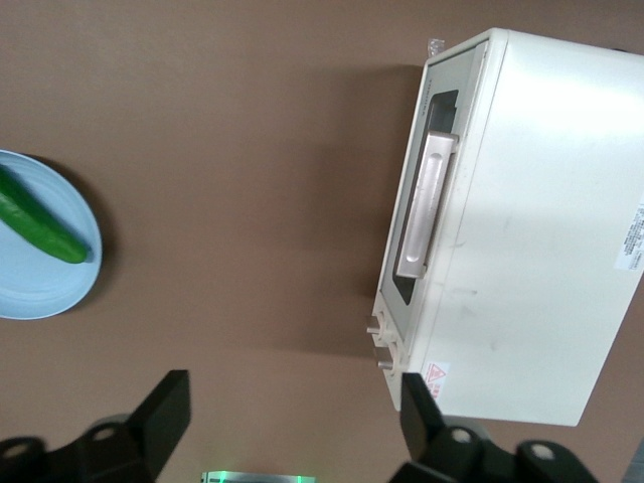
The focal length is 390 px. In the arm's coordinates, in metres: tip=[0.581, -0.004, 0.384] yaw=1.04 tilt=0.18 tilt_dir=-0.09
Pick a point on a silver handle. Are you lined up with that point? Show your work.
Silver handle: at (439, 145)
Where the gripper would land: (298, 200)
Error right in the image ~ 0.122 m
Error up in the image ~ 0.079 m
Image right, in the arm's axes = (cos(yaw), sin(yaw)) = (cos(1.04), sin(1.04)) = (0.506, 0.862)
Image up, in the arm's axes = (-sin(yaw), cos(yaw)) = (-0.862, 0.506)
Move = error right * image right + error up * image up = 0.122 * (0.506, 0.862) + 0.079 * (-0.862, 0.506) = (-0.006, 0.145) m
Target = tip + move = (0.581, -0.004) + (-0.006, 0.145) = (0.575, 0.141) m
Distance to move = sqrt((-0.006)**2 + 0.145**2) = 0.145 m
Lined up (within 0.02 m)? 0.145 >= 0.02, so no
